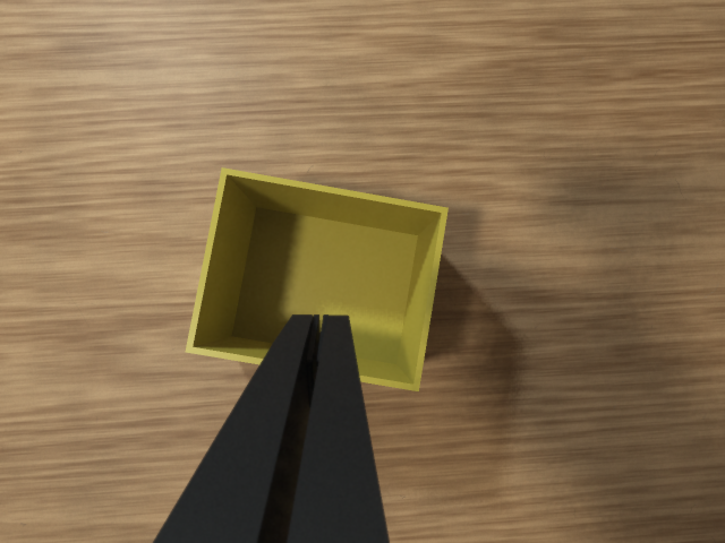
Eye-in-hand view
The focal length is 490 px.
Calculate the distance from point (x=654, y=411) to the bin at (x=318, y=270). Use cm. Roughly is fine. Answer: 21 centimetres.
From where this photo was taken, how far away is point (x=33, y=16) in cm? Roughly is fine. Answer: 28 centimetres.
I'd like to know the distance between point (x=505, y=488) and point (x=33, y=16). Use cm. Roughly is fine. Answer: 38 centimetres.
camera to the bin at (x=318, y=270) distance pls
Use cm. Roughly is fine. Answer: 27 centimetres.
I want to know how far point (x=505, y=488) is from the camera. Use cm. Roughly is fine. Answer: 27 centimetres.
